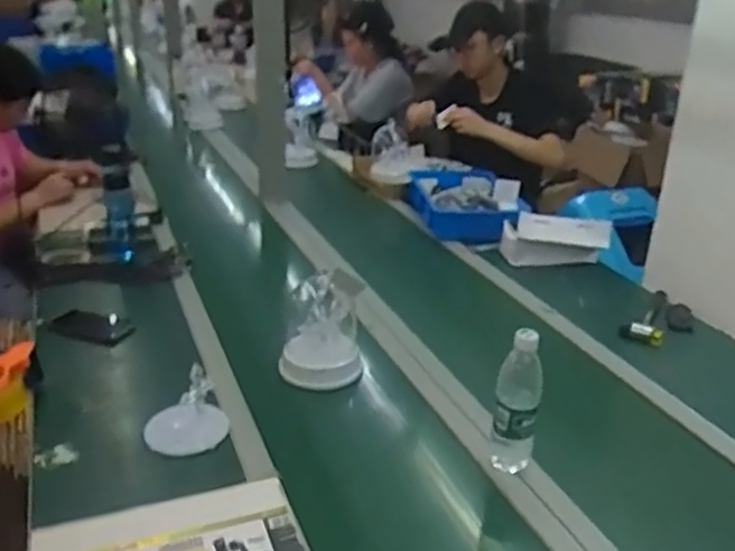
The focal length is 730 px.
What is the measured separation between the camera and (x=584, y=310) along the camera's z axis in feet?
5.33

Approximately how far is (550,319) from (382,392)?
46.6 cm

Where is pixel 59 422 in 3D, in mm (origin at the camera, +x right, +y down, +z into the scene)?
(-542, 260, 1279)

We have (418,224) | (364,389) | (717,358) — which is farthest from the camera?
(418,224)

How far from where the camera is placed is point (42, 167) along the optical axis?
2275 mm

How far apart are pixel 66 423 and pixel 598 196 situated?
1.65 m

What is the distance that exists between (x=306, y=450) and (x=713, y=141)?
1.11 metres

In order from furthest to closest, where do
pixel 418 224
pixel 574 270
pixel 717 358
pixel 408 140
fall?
pixel 408 140, pixel 418 224, pixel 574 270, pixel 717 358

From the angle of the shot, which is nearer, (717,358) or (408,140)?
(717,358)

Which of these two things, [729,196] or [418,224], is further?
[418,224]

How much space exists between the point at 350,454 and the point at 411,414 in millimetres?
133

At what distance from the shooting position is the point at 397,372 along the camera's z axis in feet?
4.50

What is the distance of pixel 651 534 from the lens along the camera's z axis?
114.7 cm

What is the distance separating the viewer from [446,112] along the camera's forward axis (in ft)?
8.34

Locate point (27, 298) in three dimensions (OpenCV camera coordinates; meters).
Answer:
(-0.843, 0.057, 1.796)

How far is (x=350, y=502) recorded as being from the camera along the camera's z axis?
130.6 cm

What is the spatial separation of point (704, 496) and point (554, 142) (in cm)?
149.2

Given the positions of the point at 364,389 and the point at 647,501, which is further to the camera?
the point at 364,389

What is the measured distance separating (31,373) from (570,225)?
1254 mm

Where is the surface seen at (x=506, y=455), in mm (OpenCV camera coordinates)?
(220, 283, 1144)

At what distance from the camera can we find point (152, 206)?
6.908ft

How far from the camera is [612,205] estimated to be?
223.1 centimetres

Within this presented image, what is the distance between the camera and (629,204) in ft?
7.38
